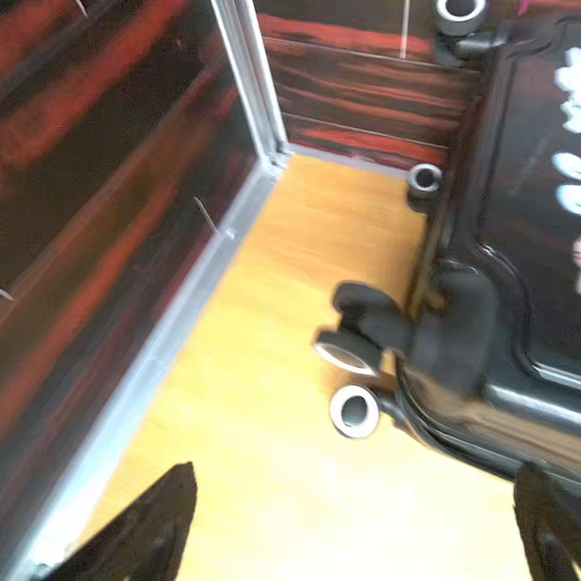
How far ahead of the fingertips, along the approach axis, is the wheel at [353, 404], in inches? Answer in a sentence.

The along-axis distance from the fingertips to the wheel at [353, 404] works out to 8.4 inches.

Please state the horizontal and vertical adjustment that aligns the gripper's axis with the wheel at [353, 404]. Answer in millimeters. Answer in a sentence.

The sideways and vertical offset from the gripper's axis to the wheel at [353, 404] is 17 millimeters right and 189 millimeters down.

